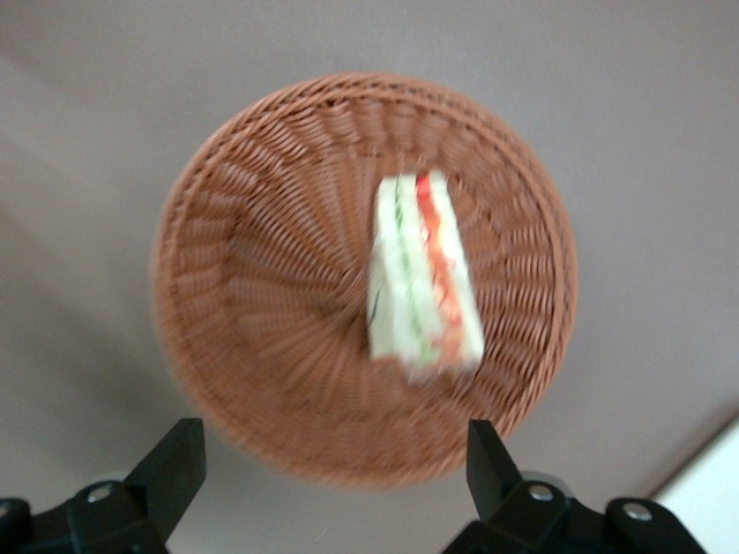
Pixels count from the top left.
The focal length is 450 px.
Camera distance of the sandwich near (424, 275)?
(A) 25.8 cm (B) 44.5 cm
Answer: A
How wide should I open the fingers to get around the reddish-brown wicker basket near (253, 290)?
(A) 18.8 cm (B) 44.4 cm (C) 28.9 cm (D) 68.4 cm
Answer: C
Measure how far the reddish-brown wicker basket near (253, 290) and the sandwich near (424, 275) are from each other.
(A) 23.6 cm (B) 15.6 cm
Answer: B
